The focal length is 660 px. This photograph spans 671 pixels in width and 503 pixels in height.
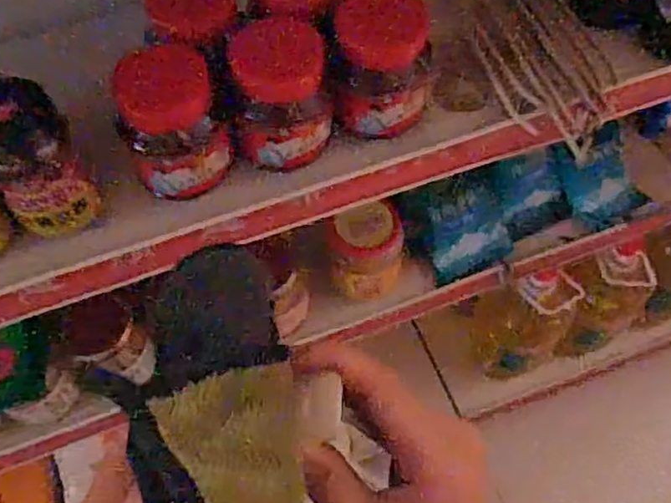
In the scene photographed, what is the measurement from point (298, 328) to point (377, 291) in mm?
111

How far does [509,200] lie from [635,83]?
1.029 ft

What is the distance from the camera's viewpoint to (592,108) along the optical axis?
0.581 m

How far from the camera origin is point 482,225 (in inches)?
34.97

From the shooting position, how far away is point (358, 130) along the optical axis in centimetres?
54.8

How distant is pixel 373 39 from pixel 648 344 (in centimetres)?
111.2

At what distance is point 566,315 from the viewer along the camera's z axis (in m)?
1.235

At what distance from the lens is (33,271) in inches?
21.40

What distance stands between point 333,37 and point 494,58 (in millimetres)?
176

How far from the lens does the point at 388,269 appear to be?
84.7cm

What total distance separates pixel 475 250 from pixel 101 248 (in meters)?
0.516

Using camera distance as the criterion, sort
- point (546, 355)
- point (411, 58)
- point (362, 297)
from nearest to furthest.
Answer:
point (411, 58) → point (362, 297) → point (546, 355)

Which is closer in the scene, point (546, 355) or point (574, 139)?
point (574, 139)

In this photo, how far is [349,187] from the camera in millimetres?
588

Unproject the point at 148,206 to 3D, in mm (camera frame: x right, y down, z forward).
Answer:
(-165, -39, 571)

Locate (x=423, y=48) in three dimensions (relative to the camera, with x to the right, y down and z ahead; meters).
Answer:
(0.070, -0.162, 0.523)

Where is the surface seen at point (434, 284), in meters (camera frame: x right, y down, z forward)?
(0.133, 0.044, 0.889)

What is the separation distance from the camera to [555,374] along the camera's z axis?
1.335 meters

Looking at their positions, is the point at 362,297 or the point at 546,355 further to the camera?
the point at 546,355

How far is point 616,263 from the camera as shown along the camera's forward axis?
3.831 ft

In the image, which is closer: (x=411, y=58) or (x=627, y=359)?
(x=411, y=58)

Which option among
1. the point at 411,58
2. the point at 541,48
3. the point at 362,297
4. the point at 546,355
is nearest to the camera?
the point at 411,58

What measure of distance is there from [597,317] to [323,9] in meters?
0.994
